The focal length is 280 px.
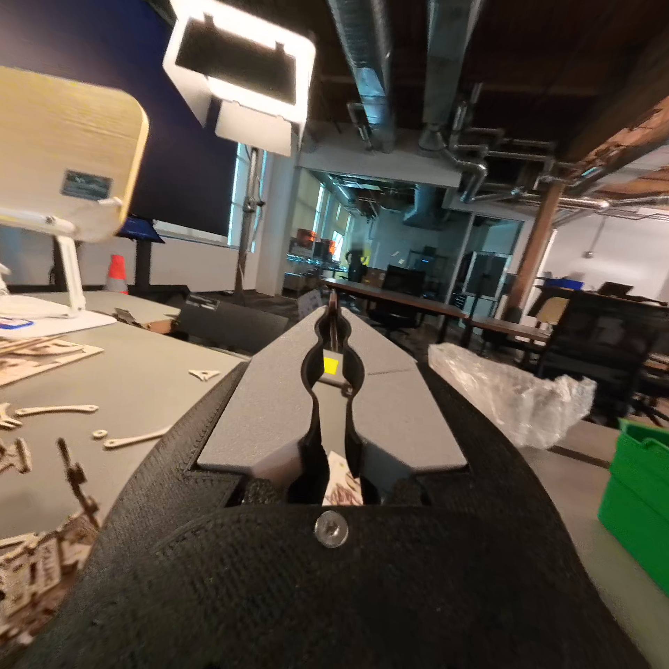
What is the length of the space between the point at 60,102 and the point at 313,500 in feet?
2.17

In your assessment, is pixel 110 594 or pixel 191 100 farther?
pixel 191 100

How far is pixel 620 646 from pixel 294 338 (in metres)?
0.10

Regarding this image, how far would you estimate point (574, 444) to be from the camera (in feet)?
1.39

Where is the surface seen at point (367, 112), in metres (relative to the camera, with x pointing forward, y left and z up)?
(3.524, -0.409, 2.793)

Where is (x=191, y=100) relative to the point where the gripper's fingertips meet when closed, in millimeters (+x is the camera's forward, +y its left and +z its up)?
(378, 271, 430)

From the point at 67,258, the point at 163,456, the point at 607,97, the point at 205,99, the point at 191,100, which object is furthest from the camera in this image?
the point at 607,97

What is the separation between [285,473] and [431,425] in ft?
0.13

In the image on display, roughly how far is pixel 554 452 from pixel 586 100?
5.04 m

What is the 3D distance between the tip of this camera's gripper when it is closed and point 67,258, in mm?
539

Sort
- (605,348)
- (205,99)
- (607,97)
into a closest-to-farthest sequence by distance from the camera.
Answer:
(205,99) → (605,348) → (607,97)

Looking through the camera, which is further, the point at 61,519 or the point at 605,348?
the point at 605,348

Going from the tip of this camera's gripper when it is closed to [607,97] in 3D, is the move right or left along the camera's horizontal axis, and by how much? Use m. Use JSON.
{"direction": "right", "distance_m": 3.012}

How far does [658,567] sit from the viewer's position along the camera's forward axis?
0.22 meters

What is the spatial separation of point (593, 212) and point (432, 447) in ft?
20.92

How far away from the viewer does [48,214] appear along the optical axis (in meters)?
0.42

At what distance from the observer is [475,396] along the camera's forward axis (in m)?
0.36

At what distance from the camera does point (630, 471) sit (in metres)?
0.25

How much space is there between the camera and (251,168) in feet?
2.32

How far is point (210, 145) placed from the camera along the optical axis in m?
1.87

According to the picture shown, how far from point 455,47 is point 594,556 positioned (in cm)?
351.9

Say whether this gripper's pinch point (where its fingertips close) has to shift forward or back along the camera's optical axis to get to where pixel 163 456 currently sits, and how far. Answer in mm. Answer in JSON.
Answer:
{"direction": "back", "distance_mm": 86}

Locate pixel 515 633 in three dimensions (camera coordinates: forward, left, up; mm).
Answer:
(39, -25, -42)

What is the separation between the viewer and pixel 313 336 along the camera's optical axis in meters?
0.11

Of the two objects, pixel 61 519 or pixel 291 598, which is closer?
pixel 291 598

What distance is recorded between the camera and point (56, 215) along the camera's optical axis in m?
0.42

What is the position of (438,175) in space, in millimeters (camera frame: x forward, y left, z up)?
(4479, -1660, 2544)
